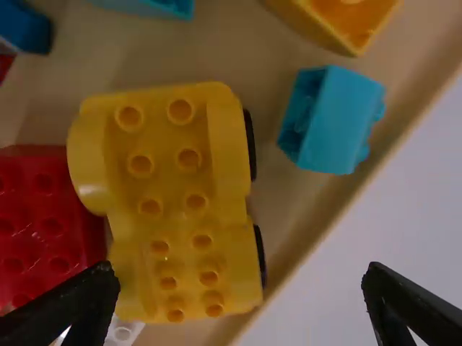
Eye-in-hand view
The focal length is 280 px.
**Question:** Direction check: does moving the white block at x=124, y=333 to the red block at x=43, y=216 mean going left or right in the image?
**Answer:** Left

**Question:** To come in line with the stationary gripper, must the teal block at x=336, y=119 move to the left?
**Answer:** Yes

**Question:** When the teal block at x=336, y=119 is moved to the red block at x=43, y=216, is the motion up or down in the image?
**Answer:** Down

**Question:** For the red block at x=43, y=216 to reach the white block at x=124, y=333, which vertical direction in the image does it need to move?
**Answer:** Down

